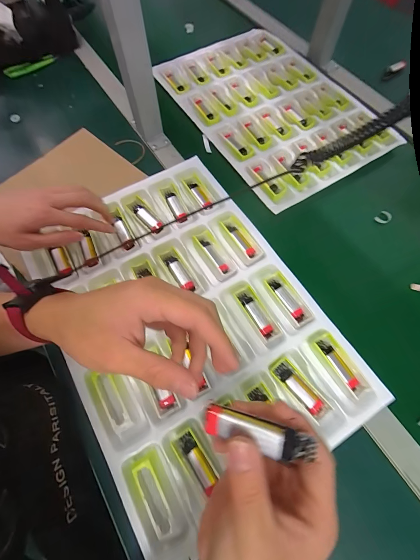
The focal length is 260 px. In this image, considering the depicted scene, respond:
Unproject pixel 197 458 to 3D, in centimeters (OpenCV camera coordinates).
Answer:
(-1.4, 20.0, 29.4)

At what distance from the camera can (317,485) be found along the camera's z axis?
158mm

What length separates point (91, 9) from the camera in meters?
0.63

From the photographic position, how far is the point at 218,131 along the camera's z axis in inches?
20.19

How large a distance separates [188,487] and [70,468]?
128 millimetres

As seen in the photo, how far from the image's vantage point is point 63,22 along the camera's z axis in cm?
60.3

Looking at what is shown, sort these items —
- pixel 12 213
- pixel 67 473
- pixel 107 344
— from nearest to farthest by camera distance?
pixel 107 344 < pixel 67 473 < pixel 12 213

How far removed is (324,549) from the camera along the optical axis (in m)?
0.15

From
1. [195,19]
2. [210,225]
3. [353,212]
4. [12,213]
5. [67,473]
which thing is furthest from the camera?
[195,19]

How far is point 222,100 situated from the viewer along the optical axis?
54.2 centimetres

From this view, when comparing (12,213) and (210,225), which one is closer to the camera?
(12,213)

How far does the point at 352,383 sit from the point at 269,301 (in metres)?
0.14

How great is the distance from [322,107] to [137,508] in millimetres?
704

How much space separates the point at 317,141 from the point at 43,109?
0.57m

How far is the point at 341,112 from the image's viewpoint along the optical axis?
1.684 ft

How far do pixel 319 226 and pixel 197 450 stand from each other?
42.2 cm

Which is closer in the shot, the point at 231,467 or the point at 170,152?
the point at 231,467

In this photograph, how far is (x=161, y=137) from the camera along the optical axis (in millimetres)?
513

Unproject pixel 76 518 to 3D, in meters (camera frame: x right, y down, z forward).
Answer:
(-0.130, 0.233, 0.256)

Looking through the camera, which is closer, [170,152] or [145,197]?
[145,197]

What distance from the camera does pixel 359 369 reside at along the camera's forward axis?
1.072ft

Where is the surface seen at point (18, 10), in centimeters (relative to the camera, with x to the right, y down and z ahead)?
(-39.9, -56.3, 54.8)
